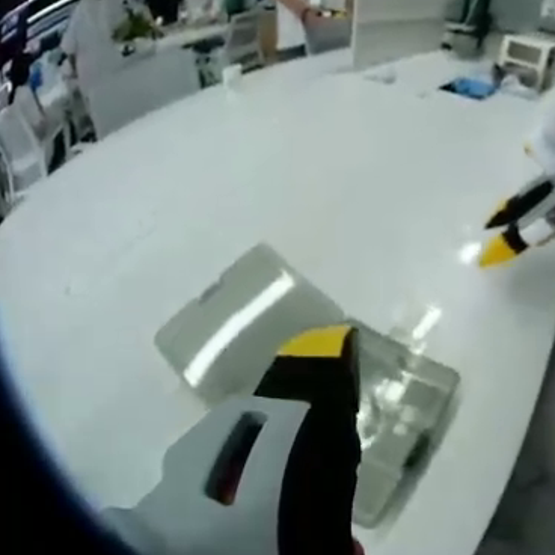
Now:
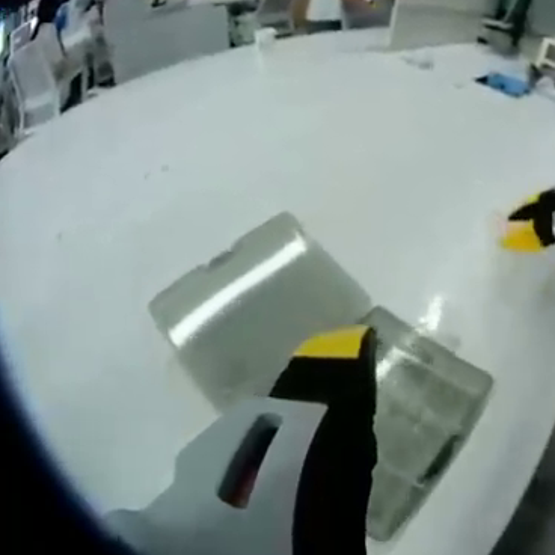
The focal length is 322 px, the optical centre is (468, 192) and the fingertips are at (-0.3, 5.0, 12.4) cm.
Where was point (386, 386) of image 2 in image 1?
[370, 392]
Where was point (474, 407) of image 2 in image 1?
[447, 403]
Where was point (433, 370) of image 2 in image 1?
[408, 372]
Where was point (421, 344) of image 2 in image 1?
[397, 350]
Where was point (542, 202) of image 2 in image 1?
[509, 210]
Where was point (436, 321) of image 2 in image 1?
[409, 328]
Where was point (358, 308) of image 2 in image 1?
[335, 320]
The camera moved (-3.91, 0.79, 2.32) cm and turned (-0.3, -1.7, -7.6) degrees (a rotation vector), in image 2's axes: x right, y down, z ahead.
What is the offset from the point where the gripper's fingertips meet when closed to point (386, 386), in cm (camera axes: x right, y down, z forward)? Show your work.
In image 1: (370, 392)
Lens distortion: too large to triangulate
Estimated depth: about 19.8 cm
Right of the camera: about -6.0 cm
Down from the camera: about 14.2 cm
From the fingertips = (right, down, depth) - fingertips = (-6.0, 14.2, 19.8) - (-0.3, 5.0, 12.4) = (-5.7, 9.2, 7.4) cm
Would the fingertips close on that exact spot? no
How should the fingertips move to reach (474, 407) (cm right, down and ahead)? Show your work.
In image 1: (447, 403)
Lens distortion: too large to triangulate
Estimated depth: about 19.7 cm
Right of the camera: about 0.4 cm
Down from the camera: about 15.8 cm
From the fingertips = (right, down, depth) - fingertips = (0.4, 15.8, 19.7) - (-0.3, 5.0, 12.4) = (0.7, 10.8, 7.3) cm
Would the fingertips close on that exact spot? no
